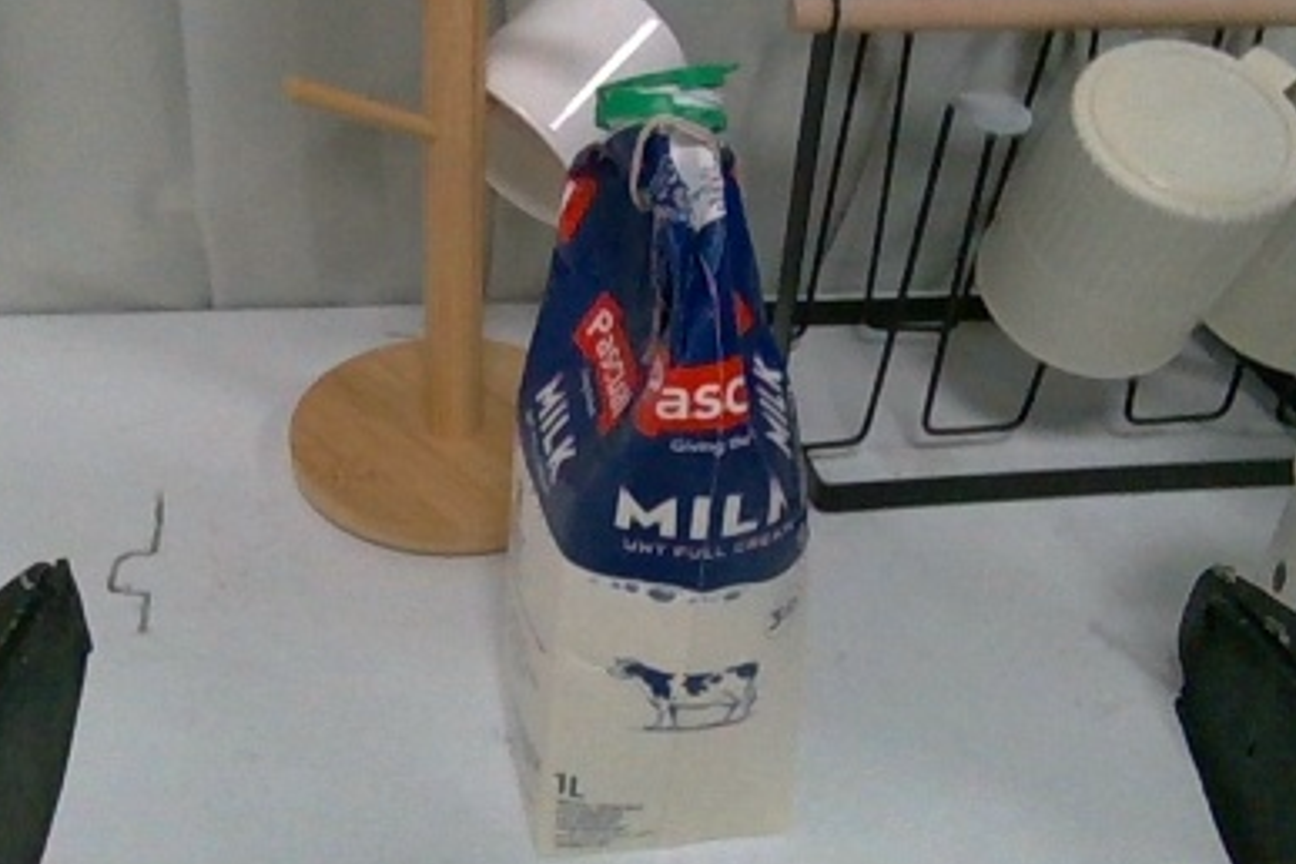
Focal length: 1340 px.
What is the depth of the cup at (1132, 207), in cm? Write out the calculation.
True size ~ 11.9 cm
Edges: (1026, 349), (1243, 60)
Size in pixels = sqrt((1243 - 1026)**2 + (349 - 60)**2) = 361 px
Distance = focal length * true size / size in pixels = 1340 * 11.9 / 361 = 44.2 cm
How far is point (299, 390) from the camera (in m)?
0.565
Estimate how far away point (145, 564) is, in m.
0.471
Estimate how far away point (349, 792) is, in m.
0.389
